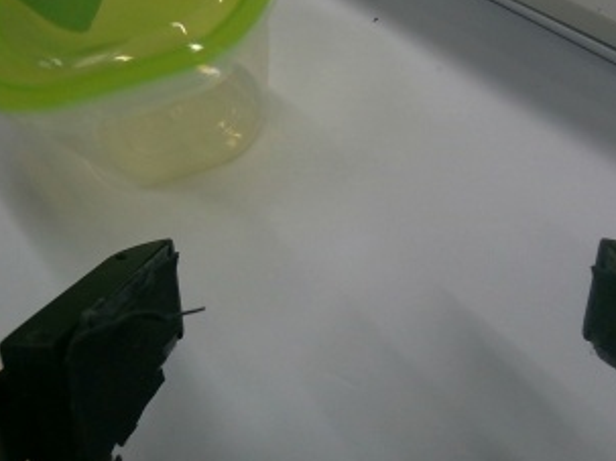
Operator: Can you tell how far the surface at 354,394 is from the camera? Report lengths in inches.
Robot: Approximately 4.9 inches.
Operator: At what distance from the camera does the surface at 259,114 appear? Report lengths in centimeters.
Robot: Approximately 18.4 centimeters.
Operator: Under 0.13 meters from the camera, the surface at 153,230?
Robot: No.
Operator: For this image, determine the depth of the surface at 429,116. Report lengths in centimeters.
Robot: Approximately 17.1 centimeters.
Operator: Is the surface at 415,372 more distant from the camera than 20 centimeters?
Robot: No.
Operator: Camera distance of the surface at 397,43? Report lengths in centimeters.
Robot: Approximately 19.4 centimeters.
